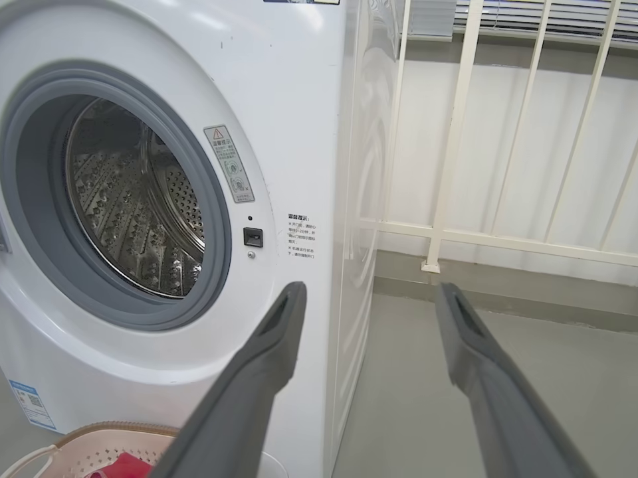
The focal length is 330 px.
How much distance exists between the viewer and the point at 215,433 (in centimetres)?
6.1

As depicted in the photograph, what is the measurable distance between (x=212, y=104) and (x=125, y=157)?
0.52 m

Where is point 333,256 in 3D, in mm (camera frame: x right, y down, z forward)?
(16, 19, 359)

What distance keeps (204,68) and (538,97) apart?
1201 mm

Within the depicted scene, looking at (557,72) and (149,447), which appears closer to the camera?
(149,447)

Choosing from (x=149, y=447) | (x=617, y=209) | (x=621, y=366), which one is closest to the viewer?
(x=149, y=447)

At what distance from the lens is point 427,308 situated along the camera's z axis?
1.12 metres

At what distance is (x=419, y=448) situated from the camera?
2.017ft

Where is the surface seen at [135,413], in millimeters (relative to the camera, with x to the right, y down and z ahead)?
(-296, 283, 539)

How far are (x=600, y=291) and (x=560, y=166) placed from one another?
509 millimetres

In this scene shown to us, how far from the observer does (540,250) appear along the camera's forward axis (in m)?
1.12

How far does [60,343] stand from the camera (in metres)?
0.54

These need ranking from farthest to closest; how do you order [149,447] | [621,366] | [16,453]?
[621,366]
[16,453]
[149,447]

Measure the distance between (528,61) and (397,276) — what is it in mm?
877

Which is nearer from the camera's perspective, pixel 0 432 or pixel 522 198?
pixel 0 432

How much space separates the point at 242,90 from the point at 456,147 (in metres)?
0.94

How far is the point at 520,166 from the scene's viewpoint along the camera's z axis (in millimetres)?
1159

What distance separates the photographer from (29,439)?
2.169 feet

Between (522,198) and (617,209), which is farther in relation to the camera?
(522,198)

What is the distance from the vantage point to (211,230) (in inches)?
15.83

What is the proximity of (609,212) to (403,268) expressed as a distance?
790 millimetres

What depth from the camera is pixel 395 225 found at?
1277mm

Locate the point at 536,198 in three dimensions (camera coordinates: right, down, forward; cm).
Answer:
(82.8, -15.8, 116.8)
